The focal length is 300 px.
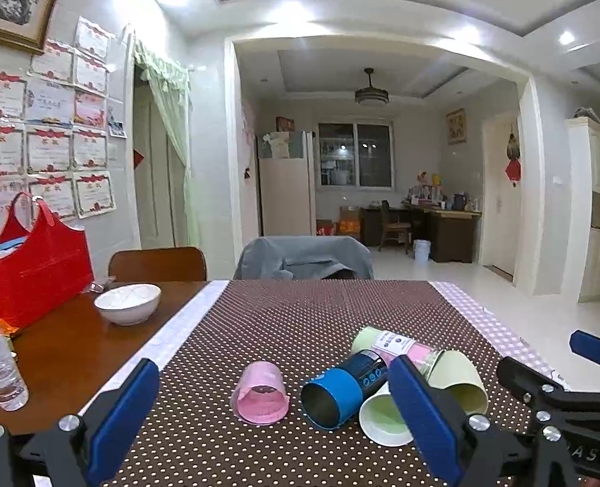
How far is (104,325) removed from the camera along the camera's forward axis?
1.867ft

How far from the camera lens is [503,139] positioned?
308.3 cm

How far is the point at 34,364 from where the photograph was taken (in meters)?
0.372

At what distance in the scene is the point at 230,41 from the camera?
7.130 ft

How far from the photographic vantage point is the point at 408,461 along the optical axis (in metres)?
0.246

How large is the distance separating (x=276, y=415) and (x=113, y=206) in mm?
1396

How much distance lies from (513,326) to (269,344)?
2.319m

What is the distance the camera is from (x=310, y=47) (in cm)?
239.8

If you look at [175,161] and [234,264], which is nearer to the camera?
[175,161]

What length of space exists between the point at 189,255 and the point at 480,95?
4.273 m

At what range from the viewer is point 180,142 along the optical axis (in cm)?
211.1

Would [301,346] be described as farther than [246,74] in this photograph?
No

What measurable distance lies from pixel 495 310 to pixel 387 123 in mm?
3779

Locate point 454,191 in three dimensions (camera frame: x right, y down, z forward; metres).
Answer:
(2.495, -0.890, 4.313)

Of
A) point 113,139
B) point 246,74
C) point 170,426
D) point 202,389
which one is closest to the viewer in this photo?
point 170,426

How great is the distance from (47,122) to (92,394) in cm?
107.5

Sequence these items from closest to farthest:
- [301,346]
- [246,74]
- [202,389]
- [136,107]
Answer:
1. [202,389]
2. [301,346]
3. [136,107]
4. [246,74]

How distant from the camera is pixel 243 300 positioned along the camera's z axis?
728 mm

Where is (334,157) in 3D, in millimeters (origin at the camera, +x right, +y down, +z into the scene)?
(624, -1501, 5039)

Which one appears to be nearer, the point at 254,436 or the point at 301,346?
the point at 254,436

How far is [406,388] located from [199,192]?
250.1 cm

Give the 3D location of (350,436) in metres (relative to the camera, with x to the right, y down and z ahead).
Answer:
(0.065, 0.224, 0.294)

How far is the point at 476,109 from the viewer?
3376 mm
